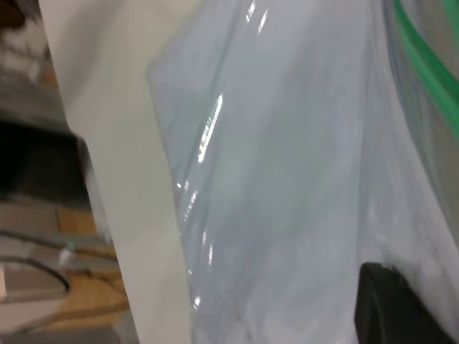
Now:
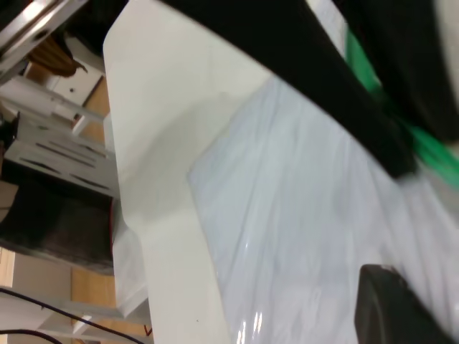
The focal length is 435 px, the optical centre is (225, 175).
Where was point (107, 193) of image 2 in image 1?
[70, 131]
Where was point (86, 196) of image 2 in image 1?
[50, 136]
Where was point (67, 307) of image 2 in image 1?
[48, 239]
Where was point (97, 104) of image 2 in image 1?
hidden
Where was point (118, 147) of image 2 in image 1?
[55, 63]
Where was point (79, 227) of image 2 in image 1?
[49, 167]
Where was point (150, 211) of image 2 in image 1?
[90, 113]
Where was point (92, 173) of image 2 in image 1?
[52, 112]
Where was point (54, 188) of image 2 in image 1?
[16, 131]
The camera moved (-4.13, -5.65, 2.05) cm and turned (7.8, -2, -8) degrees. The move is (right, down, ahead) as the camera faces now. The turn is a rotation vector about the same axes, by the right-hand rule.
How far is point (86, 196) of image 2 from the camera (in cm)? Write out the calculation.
Same point in image 1: (50, 136)
Lens distortion: small
Without the rotation = (50, 136) rotated by (-7.8, 2, 8) degrees = (71, 173)
Parallax in y = 173 - 196 = -23 px
Pixels from centre = 173 - 175 = -2 px
Depth = (focal length × move down - pixels from centre × move ahead) / parallax = (435 × (-5.65) - (-2) × 2.05) / (-23) = (-2457.75 - (-4.1)) / (-23) = -2453.65 / (-23) = 106.7 cm
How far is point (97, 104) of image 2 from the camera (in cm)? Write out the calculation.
Same point in image 1: hidden, so can't triangulate
Depth by eye ≈ 243.2 cm
